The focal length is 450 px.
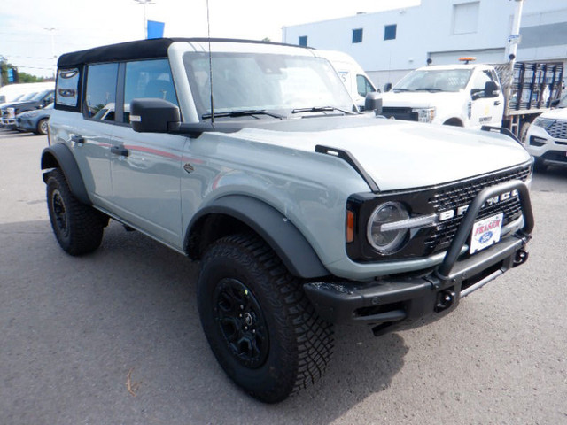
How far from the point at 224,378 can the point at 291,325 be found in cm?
81

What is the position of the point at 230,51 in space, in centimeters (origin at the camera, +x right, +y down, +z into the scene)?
(-37, -112, 316)

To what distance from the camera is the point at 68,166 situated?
418 cm

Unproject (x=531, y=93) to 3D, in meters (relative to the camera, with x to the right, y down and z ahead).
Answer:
(6.24, -3.00, 11.41)

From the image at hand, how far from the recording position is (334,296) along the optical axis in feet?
6.39

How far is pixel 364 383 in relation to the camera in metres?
2.64

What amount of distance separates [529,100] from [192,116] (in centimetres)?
1117

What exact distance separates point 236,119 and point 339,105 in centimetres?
105

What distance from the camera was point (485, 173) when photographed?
2.36 meters

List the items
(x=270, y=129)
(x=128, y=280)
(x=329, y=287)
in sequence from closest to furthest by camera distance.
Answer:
(x=329, y=287), (x=270, y=129), (x=128, y=280)

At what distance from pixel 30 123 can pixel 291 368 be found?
57.5ft

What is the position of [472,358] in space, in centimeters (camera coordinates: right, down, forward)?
(120, 92, 287)

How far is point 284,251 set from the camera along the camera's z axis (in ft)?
6.81

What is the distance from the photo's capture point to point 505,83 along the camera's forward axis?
1041cm

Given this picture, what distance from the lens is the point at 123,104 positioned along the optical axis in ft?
11.6

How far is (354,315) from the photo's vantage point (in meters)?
2.02

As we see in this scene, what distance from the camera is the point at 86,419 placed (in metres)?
2.35

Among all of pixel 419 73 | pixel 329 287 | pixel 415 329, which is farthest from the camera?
pixel 419 73

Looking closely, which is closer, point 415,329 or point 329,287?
point 329,287

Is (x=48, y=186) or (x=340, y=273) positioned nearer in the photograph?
(x=340, y=273)

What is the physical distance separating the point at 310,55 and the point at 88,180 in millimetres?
2252

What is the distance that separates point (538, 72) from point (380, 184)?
11889 millimetres

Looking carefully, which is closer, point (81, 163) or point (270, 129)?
point (270, 129)
